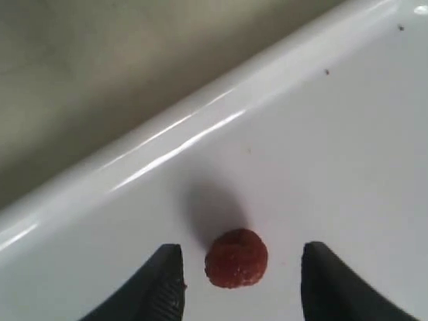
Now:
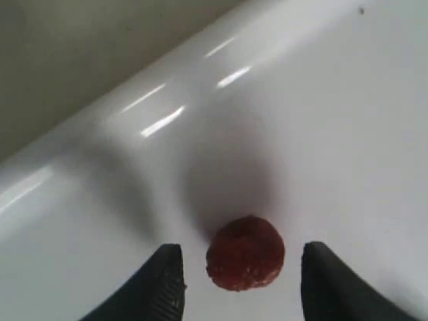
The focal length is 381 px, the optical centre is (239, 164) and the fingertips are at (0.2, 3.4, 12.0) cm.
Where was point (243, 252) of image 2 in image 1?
[234, 256]
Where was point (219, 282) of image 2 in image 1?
[215, 281]
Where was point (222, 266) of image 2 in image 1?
[218, 267]
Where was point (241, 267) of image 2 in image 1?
[233, 268]
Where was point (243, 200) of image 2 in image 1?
[234, 215]
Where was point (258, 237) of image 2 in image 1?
[246, 245]
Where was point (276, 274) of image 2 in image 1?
[261, 274]
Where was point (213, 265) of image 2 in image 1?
[210, 267]
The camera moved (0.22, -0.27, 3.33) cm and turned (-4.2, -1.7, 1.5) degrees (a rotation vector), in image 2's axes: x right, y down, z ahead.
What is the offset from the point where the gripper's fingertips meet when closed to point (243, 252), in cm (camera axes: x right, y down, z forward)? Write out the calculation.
Match in image 1: (234, 256)
Lens distortion: small
With the camera's turn undone = (234, 256) rotated by (4.2, 1.7, -1.5) degrees = (247, 227)
Disparity in y = 227 - 252 = -25 px
Pixels from centre = 227 - 164 = 63 px
Depth = (focal length · move down - pixels from centre · move ahead) / disparity = (381 · (-0.27) - 63 · 3.33) / (-25) = (-102.87 - 209.79) / (-25) = -312.66 / (-25) = 12.5 cm
Right of the camera = (x - centre x) · depth / focal length = (243 - 239) · 12.5 / 381 = 0.1 cm
Down from the camera = (y - centre y) · depth / focal length = (252 - 164) · 12.5 / 381 = 2.9 cm
Offset = (right, down, depth) - fingertips = (0.1, 2.9, 12.5) - (0.2, 3.4, 12.0) = (-0.1, -0.5, 0.5) cm
Between the fingers? maybe
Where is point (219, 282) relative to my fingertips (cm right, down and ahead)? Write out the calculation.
Match in image 1: (215, 281)
Lens distortion: small
With the camera's turn undone = (215, 281) rotated by (4.2, 1.7, -1.5) degrees = (229, 251)
Disparity in y = 251 - 282 = -31 px
Pixels from centre = 251 - 164 = 87 px
Depth = (focal length · move down - pixels from centre · move ahead) / disparity = (381 · (-0.27) - 87 · 3.33) / (-31) = (-102.87 - 289.71) / (-31) = -392.58 / (-31) = 12.7 cm
Right of the camera = (x - centre x) · depth / focal length = (219 - 239) · 12.7 / 381 = -0.7 cm
Down from the camera = (y - centre y) · depth / focal length = (282 - 164) · 12.7 / 381 = 3.9 cm
Offset = (right, down, depth) - fingertips = (-0.7, 3.9, 12.7) - (0.2, 3.4, 12.0) = (-0.9, 0.5, 0.7) cm
Between the fingers? yes
